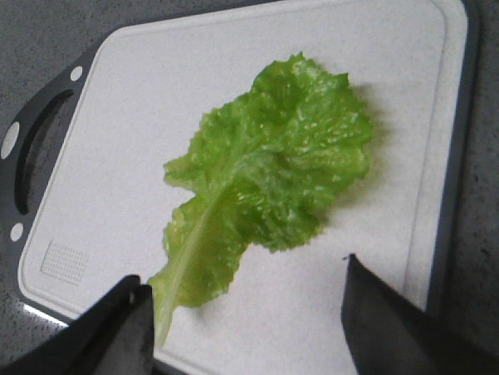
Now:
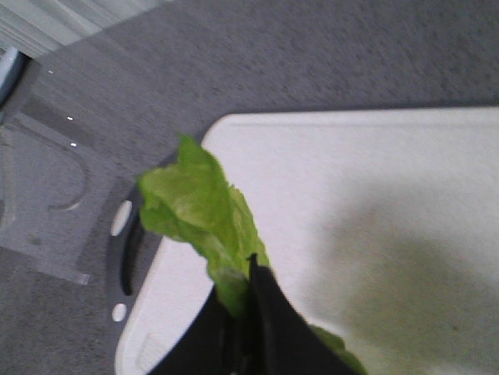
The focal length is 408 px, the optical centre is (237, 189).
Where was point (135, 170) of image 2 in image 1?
[18, 99]
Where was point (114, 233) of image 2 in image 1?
[3, 155]
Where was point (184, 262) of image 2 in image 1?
[83, 169]
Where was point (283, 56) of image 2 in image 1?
out of view
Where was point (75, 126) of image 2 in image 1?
out of view
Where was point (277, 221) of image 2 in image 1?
[173, 113]
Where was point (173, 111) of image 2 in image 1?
[56, 36]
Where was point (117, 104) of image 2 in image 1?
out of view
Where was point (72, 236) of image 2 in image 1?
out of view
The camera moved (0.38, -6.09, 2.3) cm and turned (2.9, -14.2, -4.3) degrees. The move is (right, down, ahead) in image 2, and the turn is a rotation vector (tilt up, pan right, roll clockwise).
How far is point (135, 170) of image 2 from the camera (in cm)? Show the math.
Same point in image 1: (18, 99)
Lens distortion: small
Without the rotation = (18, 99) rotated by (-2.9, 14.2, 4.3) degrees = (142, 117)
Parallax in y = 117 − 170 = -53 px
Pixels from centre = 117 − 189 = -72 px
Depth = (focal length × move down − pixels from centre × move ahead) ÷ parallax = (408 × (-6.09) − (-72) × 2.3) ÷ (-53) = (-2484.72 − (-165.6)) ÷ (-53) = -2319.12 ÷ (-53) = 43.8 cm
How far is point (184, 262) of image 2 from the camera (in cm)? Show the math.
Same point in image 1: (83, 169)
Lens distortion: small
Without the rotation = (83, 169) rotated by (-2.9, 14.2, 4.3) degrees = (192, 183)
Parallax in y = 183 − 262 = -79 px
Pixels from centre = 183 − 189 = -6 px
Depth = (focal length × move down − pixels from centre × move ahead) ÷ parallax = (408 × (-6.09) − (-6) × 2.3) ÷ (-79) = (-2484.72 − (-13.8)) ÷ (-79) = -2470.92 ÷ (-79) = 31.3 cm
